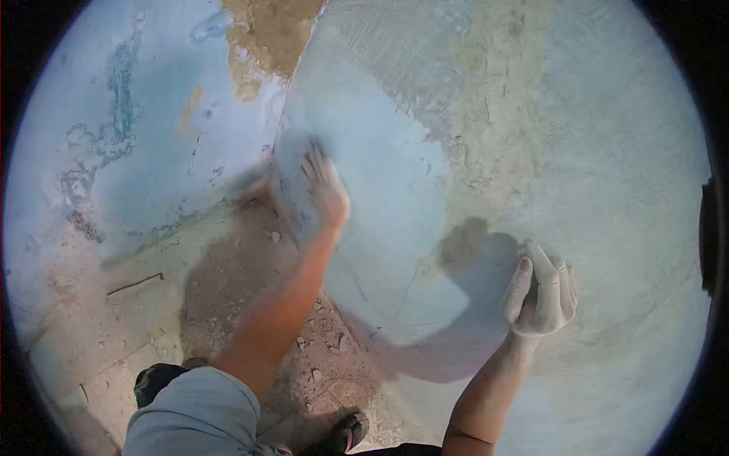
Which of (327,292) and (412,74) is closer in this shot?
(412,74)

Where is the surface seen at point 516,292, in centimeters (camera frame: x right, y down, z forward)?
(15.3, 5.5, 19.1)

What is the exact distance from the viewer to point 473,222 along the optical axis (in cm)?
27.6

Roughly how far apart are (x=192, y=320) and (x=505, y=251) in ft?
2.441

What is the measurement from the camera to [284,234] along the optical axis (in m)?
0.726

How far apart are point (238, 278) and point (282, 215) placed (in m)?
0.242

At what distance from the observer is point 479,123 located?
214mm

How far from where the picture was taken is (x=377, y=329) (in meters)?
0.571

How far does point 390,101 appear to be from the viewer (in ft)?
0.912

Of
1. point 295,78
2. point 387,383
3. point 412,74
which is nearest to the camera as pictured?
point 412,74

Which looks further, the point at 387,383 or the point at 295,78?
the point at 387,383

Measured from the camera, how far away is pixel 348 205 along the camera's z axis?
1.374ft

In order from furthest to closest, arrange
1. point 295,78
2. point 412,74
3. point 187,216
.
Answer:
point 187,216
point 295,78
point 412,74

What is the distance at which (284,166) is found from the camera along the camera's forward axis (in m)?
0.573

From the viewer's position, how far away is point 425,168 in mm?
295

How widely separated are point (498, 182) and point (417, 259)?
18.7cm

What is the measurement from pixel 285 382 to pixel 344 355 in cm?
20.8

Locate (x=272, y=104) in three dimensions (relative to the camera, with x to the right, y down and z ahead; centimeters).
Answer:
(-19.7, -29.0, 42.5)

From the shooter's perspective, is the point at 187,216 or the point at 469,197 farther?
the point at 187,216

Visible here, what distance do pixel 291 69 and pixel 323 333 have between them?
28.04 inches

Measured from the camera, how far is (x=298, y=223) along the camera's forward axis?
2.108 feet

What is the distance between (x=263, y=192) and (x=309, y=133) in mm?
367

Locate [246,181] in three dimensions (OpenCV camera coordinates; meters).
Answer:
(-0.345, -0.165, 0.619)
